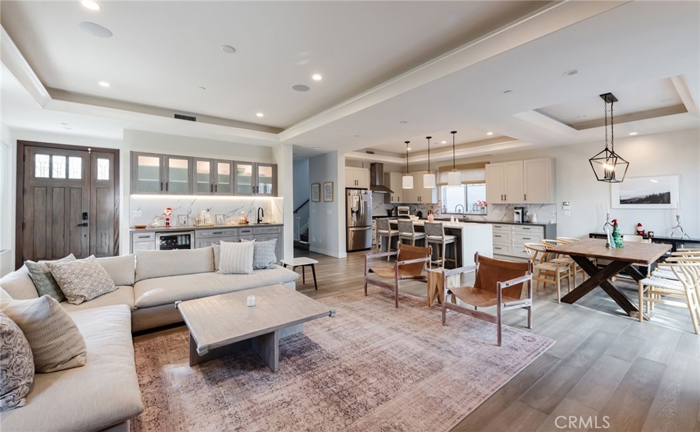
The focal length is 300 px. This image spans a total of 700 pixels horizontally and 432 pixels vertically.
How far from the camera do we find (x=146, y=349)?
2795 millimetres

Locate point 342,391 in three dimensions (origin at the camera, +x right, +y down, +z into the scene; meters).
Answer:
(-0.06, 1.28, 2.18)

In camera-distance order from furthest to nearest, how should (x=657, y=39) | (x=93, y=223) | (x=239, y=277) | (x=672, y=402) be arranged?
1. (x=93, y=223)
2. (x=239, y=277)
3. (x=657, y=39)
4. (x=672, y=402)

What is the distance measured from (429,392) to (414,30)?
314 centimetres

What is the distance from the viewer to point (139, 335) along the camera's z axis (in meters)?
3.12

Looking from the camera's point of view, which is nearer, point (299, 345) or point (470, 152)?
point (299, 345)

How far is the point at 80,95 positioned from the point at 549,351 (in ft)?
22.5

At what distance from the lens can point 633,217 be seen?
5898mm

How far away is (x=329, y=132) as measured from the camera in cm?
566

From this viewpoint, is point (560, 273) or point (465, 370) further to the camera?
point (560, 273)

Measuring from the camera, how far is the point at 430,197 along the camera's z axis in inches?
373

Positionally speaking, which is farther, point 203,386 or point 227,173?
point 227,173

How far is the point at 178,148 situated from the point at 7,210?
2939 mm

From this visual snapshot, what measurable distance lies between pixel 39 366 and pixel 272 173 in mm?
5385

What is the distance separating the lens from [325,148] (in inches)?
286

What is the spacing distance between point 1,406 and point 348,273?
15.8ft

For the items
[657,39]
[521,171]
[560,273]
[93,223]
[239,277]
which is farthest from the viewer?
[521,171]

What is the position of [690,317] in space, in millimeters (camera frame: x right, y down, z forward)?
(3944, 1175, 3457)

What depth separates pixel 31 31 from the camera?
9.42 ft

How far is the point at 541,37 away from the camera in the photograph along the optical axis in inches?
97.4

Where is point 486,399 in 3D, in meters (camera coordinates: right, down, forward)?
(0.95, 1.28, 2.08)

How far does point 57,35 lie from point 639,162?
9027 millimetres

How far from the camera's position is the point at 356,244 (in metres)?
8.50
